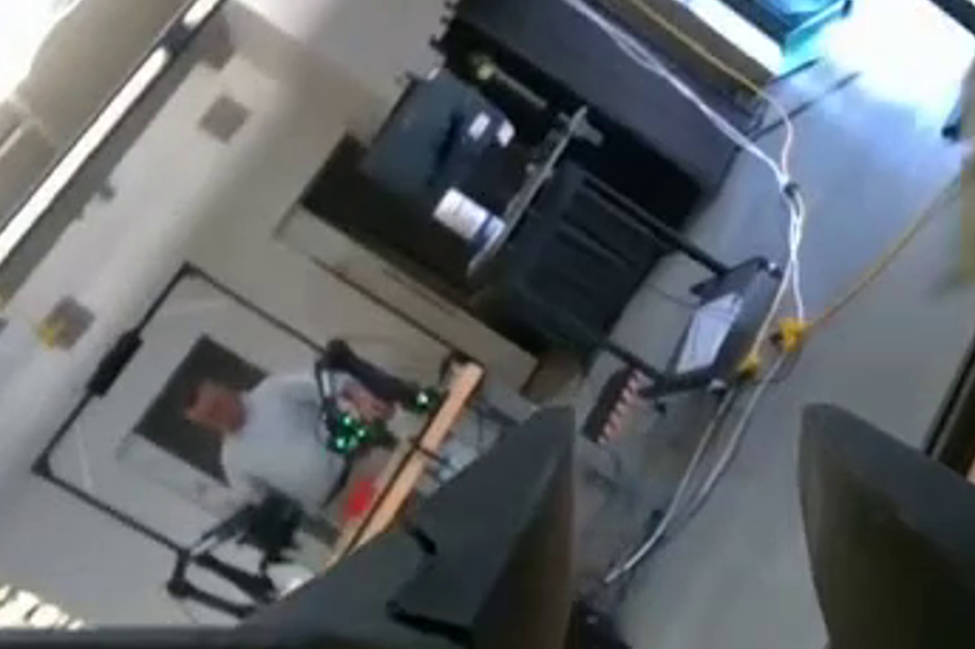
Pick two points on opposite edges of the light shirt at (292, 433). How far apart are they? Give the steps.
Actual size ≈ 39.8 cm
Edges: (267, 491), (315, 385)
Size in the image = √((315 − 267)² + (491 − 385)²) = 116 px
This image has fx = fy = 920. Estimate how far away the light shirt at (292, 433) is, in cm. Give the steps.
Depth = focal length × actual size ÷ size in the image = 920 × 39.8 ÷ 116 = 315.7 cm
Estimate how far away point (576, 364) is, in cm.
377.0
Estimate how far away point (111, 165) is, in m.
3.607
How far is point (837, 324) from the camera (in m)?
2.734
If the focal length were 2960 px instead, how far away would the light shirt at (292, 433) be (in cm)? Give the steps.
Depth = focal length × actual size ÷ size in the image = 2960 × 39.8 ÷ 116 = 1015.6 cm
